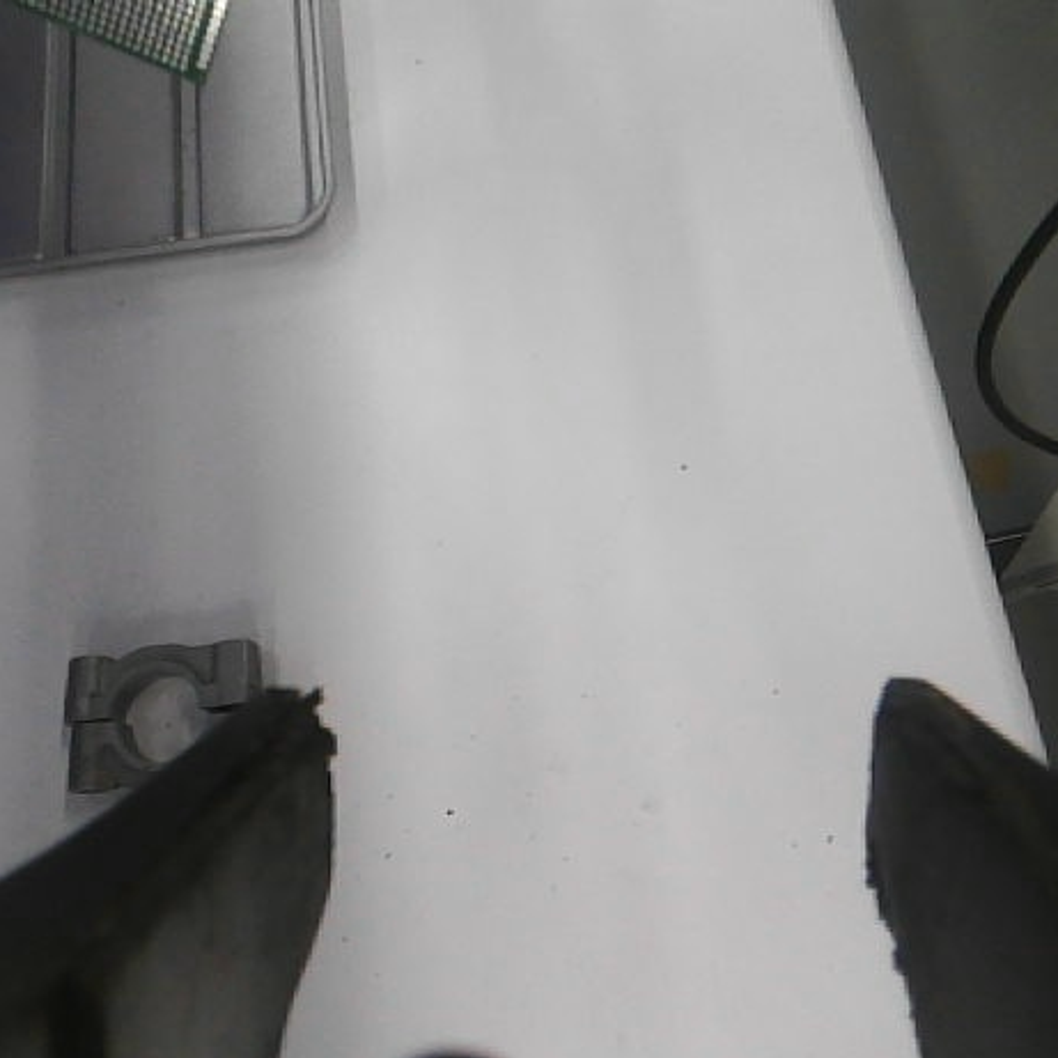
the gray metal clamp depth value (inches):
12.3
